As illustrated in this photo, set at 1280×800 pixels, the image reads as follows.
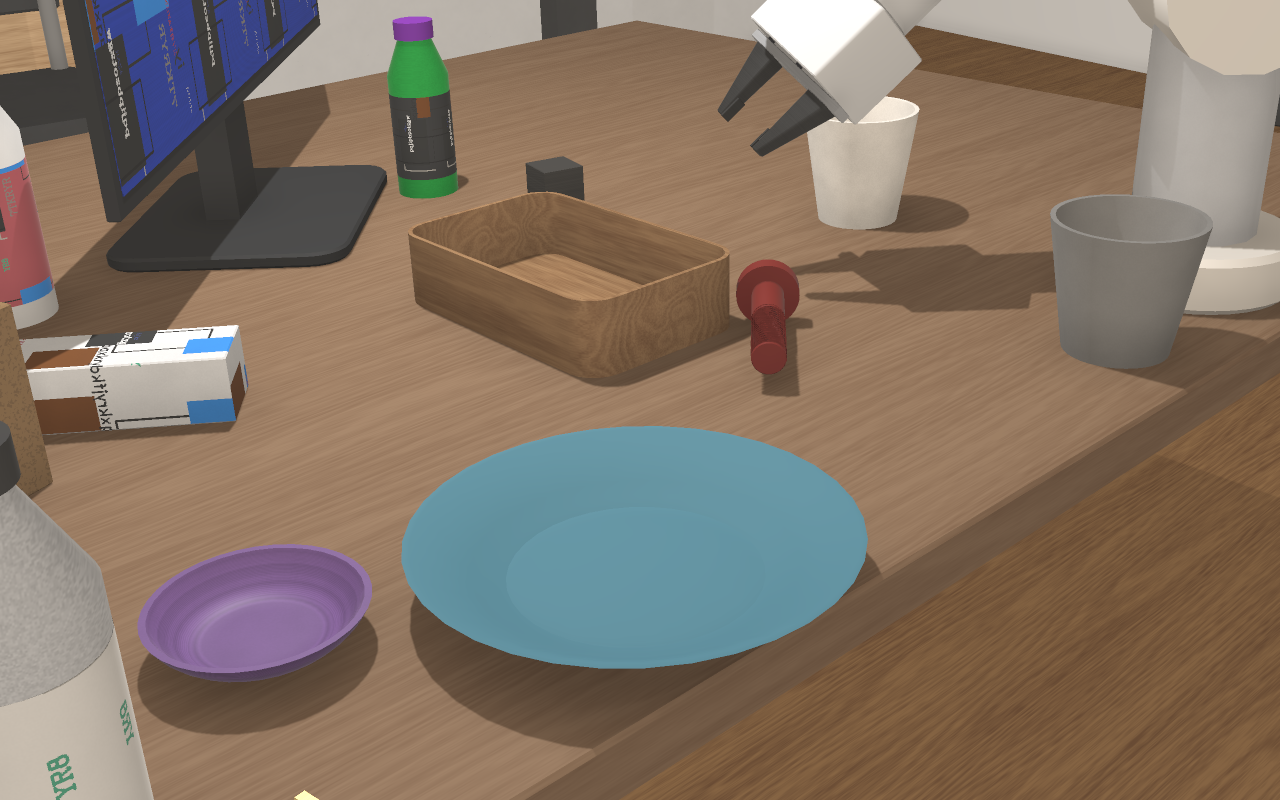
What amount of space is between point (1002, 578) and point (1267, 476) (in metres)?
0.480

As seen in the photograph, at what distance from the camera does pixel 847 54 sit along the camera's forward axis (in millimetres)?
826

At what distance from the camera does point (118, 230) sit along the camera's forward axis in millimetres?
1060

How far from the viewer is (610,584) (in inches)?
23.45

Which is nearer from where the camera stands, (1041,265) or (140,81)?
(140,81)

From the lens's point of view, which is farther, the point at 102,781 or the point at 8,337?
the point at 8,337

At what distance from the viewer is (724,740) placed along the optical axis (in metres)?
1.474

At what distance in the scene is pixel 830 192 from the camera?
3.296ft

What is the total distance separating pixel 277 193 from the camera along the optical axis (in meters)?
1.099

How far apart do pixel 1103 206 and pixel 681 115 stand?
0.575 meters

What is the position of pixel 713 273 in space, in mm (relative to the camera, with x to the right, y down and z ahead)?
(43, -74, 826)

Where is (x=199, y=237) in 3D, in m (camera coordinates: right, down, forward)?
(-0.314, -0.116, 1.008)

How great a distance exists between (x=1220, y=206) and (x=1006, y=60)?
3.664 m

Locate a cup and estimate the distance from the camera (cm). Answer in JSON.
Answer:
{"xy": [863, 165], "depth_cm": 98.3}

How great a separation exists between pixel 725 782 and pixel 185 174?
77.3 cm

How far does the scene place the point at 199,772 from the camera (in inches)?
19.74

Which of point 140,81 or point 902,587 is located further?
point 140,81

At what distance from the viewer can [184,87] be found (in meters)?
0.892
